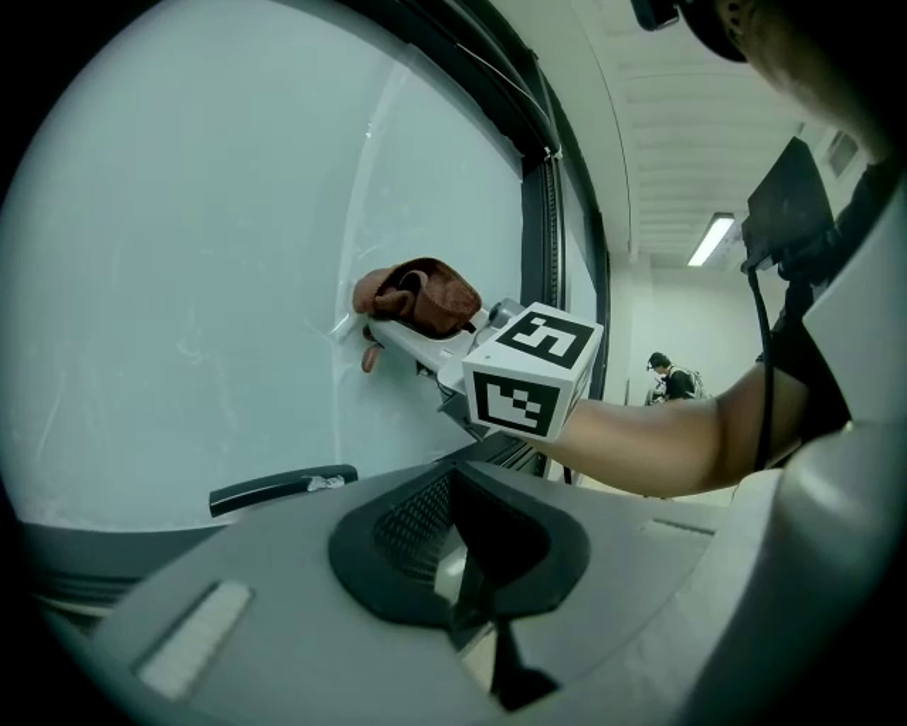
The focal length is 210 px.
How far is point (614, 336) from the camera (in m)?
2.375
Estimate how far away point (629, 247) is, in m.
2.138
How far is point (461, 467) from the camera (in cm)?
9.6
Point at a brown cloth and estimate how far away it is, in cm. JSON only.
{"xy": [423, 294], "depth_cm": 16.3}
